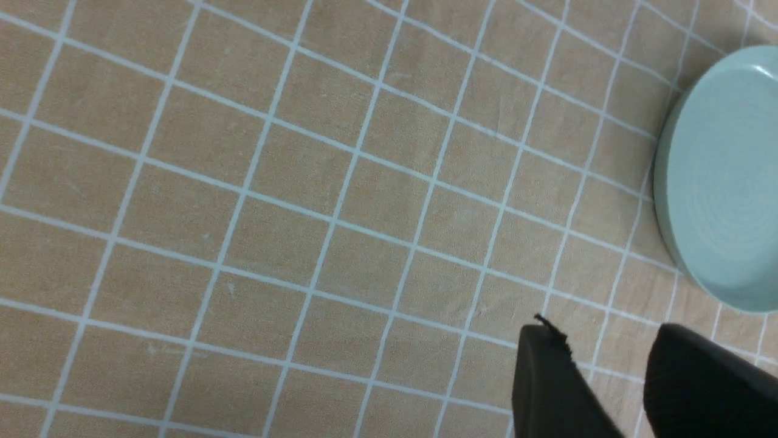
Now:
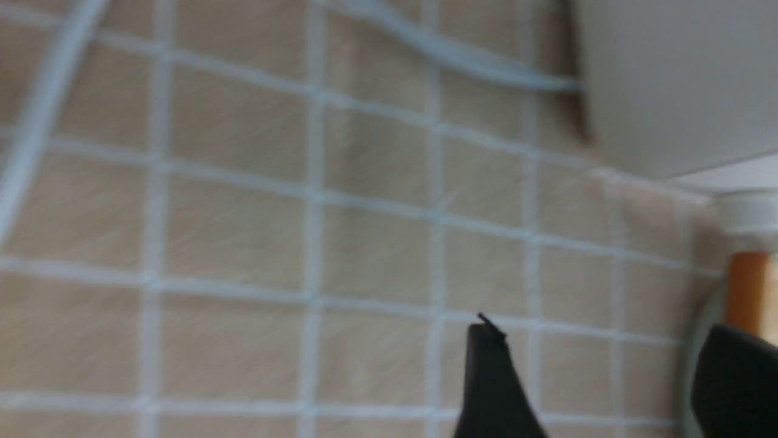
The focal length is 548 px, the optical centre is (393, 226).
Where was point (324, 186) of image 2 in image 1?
out of view
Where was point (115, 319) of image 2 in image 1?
out of view
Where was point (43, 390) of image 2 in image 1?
out of view
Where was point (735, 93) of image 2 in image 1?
out of view
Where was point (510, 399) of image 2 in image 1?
on the gripper
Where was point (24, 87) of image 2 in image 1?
out of view
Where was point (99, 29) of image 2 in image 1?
out of view
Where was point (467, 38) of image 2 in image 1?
out of view
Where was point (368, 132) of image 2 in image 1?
out of view
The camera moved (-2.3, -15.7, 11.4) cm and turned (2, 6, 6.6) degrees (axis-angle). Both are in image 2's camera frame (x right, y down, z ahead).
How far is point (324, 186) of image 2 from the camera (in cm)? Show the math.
In image 1: out of view, so can't triangulate
Estimated depth ≈ 18.5 cm
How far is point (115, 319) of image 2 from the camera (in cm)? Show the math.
In image 1: out of view, so can't triangulate
Estimated depth ≈ 15.2 cm
